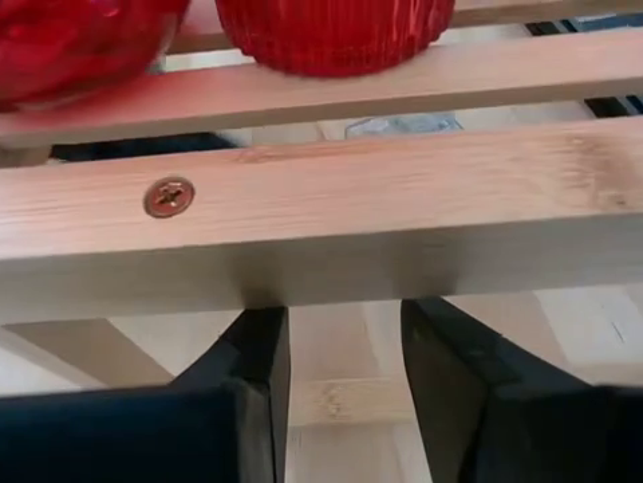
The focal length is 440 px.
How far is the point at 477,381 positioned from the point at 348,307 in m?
0.180

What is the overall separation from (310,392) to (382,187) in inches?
6.74

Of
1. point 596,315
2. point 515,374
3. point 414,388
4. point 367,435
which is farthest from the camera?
point 596,315

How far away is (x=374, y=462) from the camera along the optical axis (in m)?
0.200

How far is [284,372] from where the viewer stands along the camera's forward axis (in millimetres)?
95

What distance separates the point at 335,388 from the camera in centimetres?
21.9

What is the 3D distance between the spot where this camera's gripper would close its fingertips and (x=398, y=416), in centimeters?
12.5

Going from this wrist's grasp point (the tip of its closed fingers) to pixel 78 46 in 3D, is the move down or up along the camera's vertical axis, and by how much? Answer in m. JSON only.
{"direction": "up", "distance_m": 0.051}

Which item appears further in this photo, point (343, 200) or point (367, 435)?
point (367, 435)

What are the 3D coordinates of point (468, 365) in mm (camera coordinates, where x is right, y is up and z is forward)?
(22, -19, 67)

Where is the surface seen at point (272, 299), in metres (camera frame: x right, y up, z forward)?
(-0.010, -0.012, 0.087)

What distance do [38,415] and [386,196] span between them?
53 millimetres

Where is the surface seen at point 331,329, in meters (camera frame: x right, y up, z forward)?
(0.005, -0.048, 0.236)

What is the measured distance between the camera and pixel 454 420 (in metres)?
0.073

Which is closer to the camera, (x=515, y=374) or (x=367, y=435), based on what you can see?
(x=515, y=374)

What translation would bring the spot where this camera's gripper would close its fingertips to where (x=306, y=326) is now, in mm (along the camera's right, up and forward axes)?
(-15, -28, 129)

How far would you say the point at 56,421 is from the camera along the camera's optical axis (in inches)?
1.39

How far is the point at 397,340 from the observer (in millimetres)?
232

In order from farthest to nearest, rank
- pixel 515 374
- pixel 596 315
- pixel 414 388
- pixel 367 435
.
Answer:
1. pixel 596 315
2. pixel 367 435
3. pixel 414 388
4. pixel 515 374

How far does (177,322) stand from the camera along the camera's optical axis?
242 mm

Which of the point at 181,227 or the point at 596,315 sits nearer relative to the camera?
the point at 181,227

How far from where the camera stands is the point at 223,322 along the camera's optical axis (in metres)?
0.242

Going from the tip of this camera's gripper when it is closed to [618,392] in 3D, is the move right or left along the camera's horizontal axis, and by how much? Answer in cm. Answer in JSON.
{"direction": "right", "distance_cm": 2.0}

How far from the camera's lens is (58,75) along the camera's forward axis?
0.074m

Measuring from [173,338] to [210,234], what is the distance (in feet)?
0.621

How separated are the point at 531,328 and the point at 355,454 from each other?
11.2cm

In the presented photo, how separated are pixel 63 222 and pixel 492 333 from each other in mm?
76
